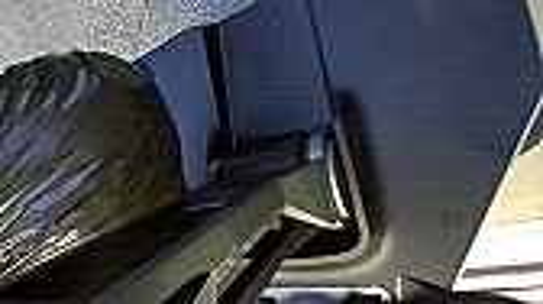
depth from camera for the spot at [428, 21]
Around 374 mm.
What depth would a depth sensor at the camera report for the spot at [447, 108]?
It's about 367 mm away.
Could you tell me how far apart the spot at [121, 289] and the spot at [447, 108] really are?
My estimate is 392 mm.
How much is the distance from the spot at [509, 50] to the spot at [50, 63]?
The distance is about 482 mm.
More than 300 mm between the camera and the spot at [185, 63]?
Yes.
